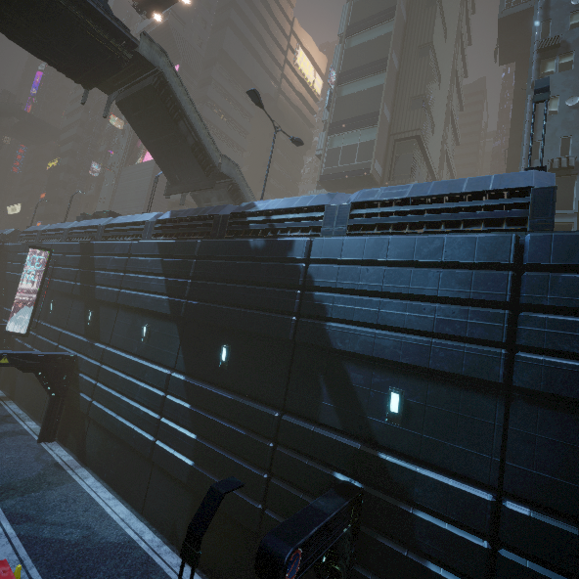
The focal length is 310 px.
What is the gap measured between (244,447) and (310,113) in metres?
66.6

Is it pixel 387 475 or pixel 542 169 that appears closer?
pixel 387 475

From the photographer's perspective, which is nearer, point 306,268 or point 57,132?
point 306,268

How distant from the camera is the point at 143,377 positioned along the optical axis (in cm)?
1469

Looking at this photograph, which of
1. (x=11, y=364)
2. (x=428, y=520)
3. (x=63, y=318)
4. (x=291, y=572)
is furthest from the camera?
(x=63, y=318)

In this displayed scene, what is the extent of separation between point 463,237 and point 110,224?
21.1m

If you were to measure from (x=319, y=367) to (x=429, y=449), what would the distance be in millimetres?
3675

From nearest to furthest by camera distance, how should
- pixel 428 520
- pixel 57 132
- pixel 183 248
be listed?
1. pixel 428 520
2. pixel 183 248
3. pixel 57 132

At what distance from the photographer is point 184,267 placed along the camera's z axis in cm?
1463

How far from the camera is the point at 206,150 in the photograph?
1936cm

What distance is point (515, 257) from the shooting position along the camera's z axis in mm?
7356

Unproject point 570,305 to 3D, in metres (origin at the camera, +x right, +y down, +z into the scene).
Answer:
(6.04, 0.34, 6.58)

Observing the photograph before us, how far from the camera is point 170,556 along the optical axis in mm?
11364

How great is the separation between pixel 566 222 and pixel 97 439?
28.6 metres

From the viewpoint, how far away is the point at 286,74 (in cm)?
5585

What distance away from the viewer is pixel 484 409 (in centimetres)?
726

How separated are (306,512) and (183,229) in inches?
532

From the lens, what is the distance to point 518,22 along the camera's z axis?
3010cm

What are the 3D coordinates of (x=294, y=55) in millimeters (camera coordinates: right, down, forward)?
(1053, -43181, 57307)

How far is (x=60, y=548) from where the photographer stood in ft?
35.8

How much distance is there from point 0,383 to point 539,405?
113 feet

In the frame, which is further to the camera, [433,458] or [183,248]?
[183,248]

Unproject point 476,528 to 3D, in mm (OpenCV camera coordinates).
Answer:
(4079, 5193, 6750)
